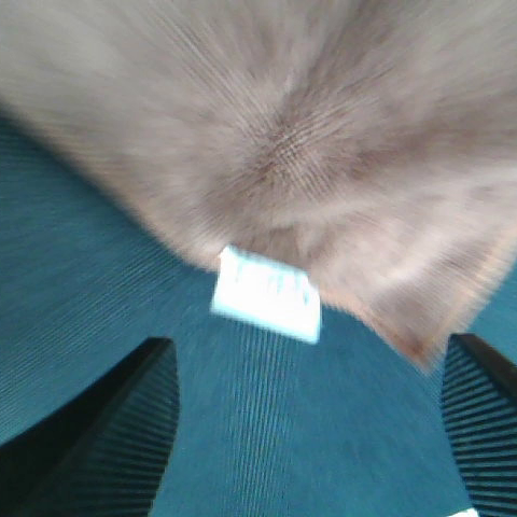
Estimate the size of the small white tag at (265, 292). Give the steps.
Real size: about 3.7 cm
Edges: (218, 278), (320, 310)
Size in the image = sqrt((320 - 218)^2 + (310 - 278)^2) = 107 px
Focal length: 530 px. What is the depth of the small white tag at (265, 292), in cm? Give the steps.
Depth = focal length * real size / size in the image = 530 * 3.7 / 107 = 18.3 cm
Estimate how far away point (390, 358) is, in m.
0.201
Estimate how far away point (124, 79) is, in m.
0.133
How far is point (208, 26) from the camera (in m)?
0.126
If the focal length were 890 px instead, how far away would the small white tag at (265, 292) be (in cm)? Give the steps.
Depth = focal length * real size / size in the image = 890 * 3.7 / 107 = 30.8 cm
